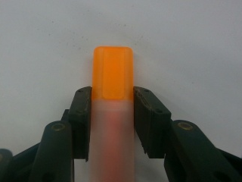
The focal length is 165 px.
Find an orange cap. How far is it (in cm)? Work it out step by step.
Location: (112, 70)
Opposite edges: (112, 46), (112, 99)
Size in the image = 99 - 46 = 53 px
Actual size ~ 3.1 cm
Depth = focal length * actual size / size in the image = 165 * 3.1 / 53 = 9.7 cm
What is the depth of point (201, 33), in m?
0.12
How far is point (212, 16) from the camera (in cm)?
12.4
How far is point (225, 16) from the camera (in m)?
0.12
